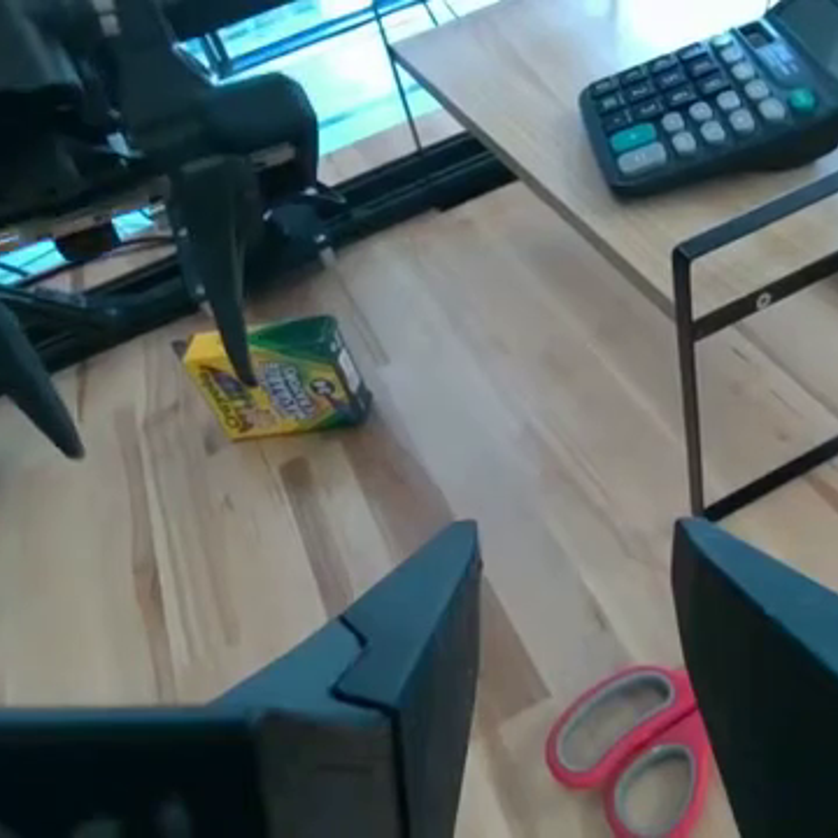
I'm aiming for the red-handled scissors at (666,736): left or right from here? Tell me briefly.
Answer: I'd say right.
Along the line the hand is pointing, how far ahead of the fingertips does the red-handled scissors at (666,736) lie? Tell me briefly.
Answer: It's 170 millimetres.
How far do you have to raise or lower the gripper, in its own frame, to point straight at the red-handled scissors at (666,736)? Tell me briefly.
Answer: Estimate: 194 millimetres down.
